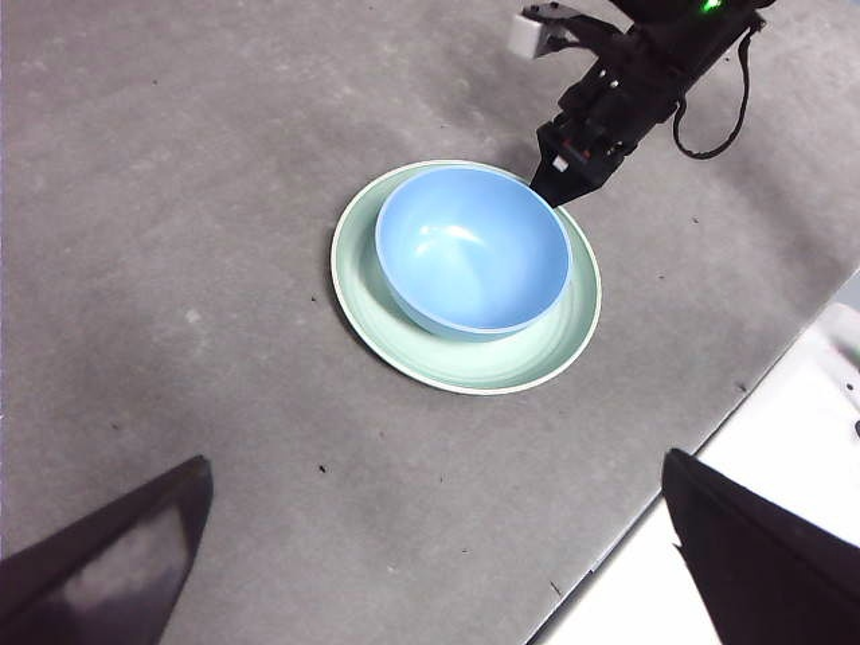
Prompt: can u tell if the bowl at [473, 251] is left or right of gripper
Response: right

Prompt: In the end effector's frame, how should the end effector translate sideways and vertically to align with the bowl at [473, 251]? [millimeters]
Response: right 25 millimeters; down 43 millimeters

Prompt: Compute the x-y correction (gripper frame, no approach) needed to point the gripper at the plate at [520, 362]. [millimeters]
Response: right 56 millimeters; down 107 millimeters

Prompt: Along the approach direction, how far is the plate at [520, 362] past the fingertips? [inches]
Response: about 11.5 inches

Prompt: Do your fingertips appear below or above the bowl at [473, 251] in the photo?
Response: below

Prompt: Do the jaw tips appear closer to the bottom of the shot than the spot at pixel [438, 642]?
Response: no

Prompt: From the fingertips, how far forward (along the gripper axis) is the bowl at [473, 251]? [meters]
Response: about 0.359 meters

